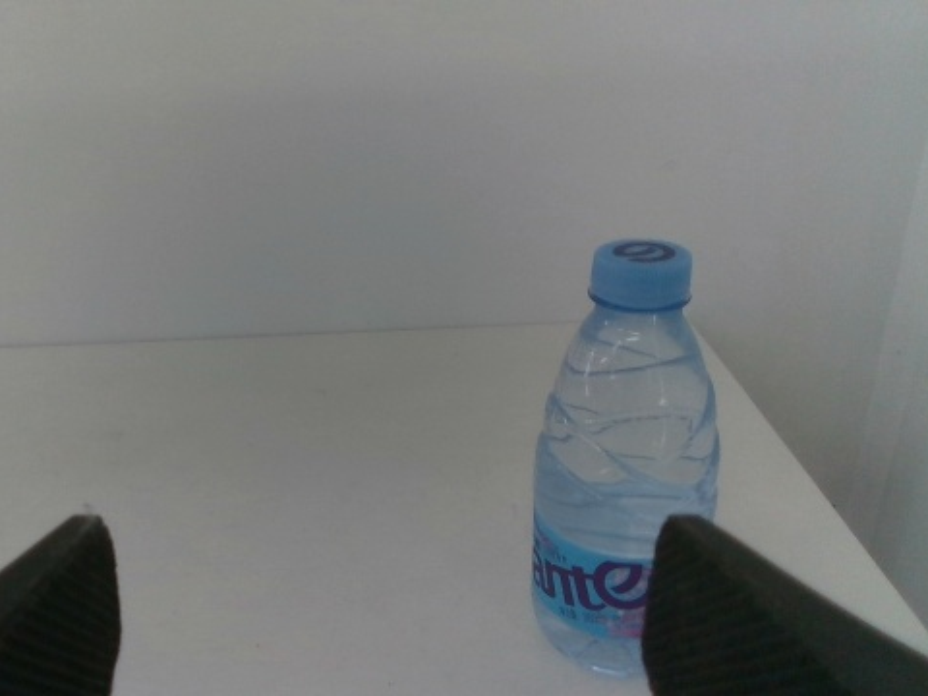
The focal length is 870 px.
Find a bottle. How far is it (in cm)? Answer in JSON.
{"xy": [627, 457], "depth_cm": 29.2}
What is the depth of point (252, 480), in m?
0.47
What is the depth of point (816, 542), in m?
0.41
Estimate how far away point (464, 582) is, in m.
0.39
